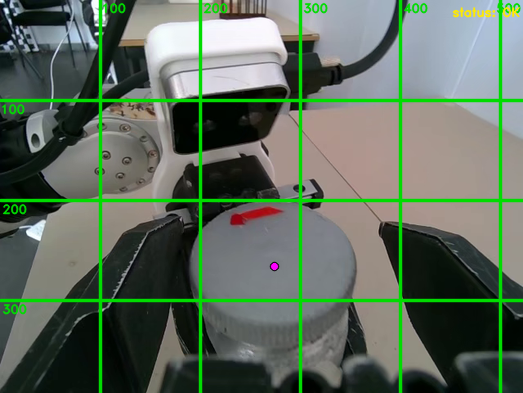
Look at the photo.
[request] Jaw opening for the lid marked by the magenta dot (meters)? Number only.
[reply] 0.043
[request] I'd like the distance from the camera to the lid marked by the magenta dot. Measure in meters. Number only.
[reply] 0.084
